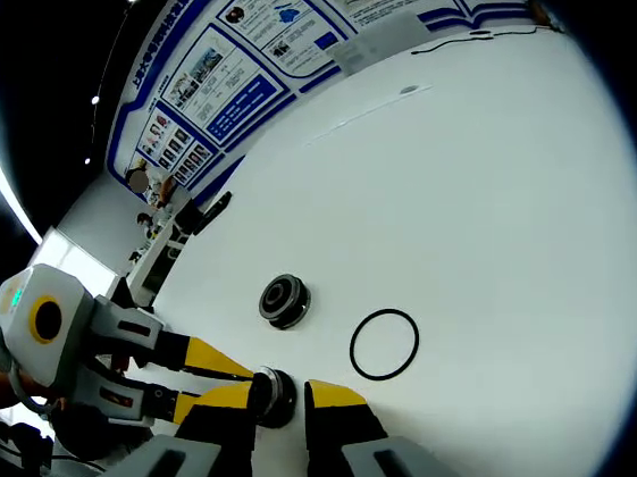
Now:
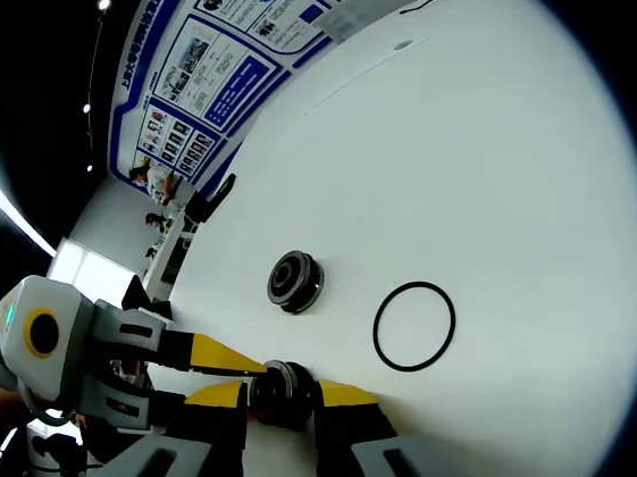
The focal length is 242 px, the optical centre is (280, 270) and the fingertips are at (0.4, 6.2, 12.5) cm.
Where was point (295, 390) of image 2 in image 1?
[280, 395]
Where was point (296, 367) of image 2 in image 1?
[282, 374]
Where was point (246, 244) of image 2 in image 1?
[239, 262]
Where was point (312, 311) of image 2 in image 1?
[298, 328]
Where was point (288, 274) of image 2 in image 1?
[280, 294]
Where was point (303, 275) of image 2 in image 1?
[293, 296]
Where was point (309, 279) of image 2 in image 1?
[298, 301]
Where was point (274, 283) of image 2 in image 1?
[266, 300]
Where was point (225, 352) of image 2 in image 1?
[218, 356]
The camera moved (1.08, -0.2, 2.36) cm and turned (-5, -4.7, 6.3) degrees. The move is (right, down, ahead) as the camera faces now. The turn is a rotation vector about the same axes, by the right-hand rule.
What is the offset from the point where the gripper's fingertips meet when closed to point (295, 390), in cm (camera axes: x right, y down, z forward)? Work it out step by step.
In image 1: (280, 395)
Lens distortion: too large to triangulate
Depth by eye ≈ 11.9 cm
Right of the camera ≈ 0.8 cm
Down from the camera ≈ 6.5 cm
Offset = (right, down, depth) - fingertips = (0.8, 6.5, 11.9) - (0.4, 6.2, 12.5) = (0.4, 0.3, -0.6) cm
Would the fingertips close on that exact spot? yes
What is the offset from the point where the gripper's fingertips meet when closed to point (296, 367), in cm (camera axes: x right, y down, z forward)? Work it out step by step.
In image 1: (282, 374)
Lens distortion: too large to triangulate
Depth by eye ≈ 13.5 cm
Right of the camera ≈ 1.0 cm
Down from the camera ≈ 5.7 cm
Offset = (right, down, depth) - fingertips = (1.0, 5.7, 13.5) - (0.4, 6.2, 12.5) = (0.6, -0.5, 1.0) cm
Would the fingertips close on that exact spot? maybe
